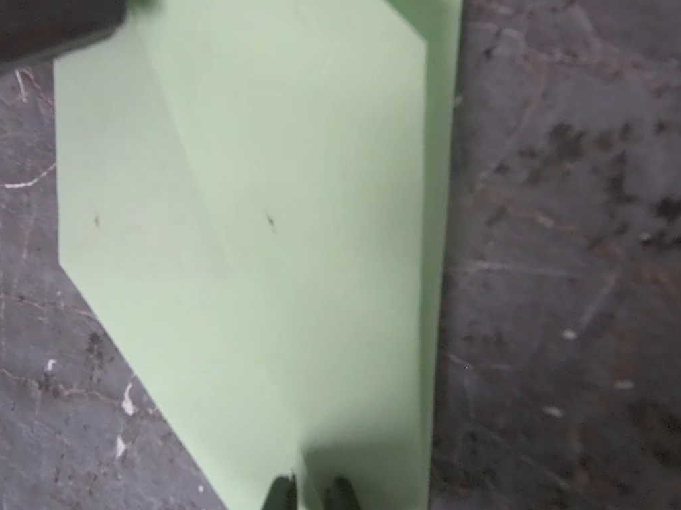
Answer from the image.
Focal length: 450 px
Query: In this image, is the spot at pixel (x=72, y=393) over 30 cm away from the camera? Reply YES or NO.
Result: NO
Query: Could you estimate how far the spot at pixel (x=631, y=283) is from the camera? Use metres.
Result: roughly 0.075 m
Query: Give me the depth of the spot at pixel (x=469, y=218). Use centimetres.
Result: roughly 8.1 cm
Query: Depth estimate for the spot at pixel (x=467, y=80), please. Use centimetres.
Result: roughly 7.8 cm
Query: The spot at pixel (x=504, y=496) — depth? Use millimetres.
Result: roughly 87 mm
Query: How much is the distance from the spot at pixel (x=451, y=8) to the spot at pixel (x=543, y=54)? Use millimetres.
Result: roughly 16 mm
